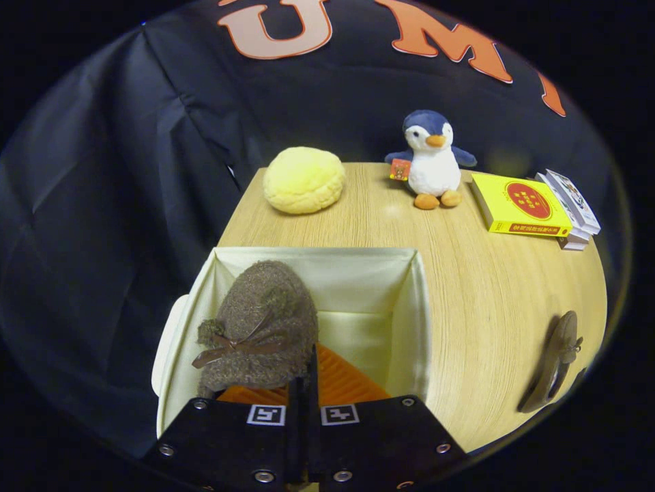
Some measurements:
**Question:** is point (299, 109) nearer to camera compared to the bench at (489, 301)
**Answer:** no

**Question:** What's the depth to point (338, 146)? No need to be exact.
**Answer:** 65 cm

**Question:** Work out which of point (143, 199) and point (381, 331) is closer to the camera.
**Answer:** point (381, 331)

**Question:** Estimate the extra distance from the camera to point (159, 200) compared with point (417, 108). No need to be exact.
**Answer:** 15 cm

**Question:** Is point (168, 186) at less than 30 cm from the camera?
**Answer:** no

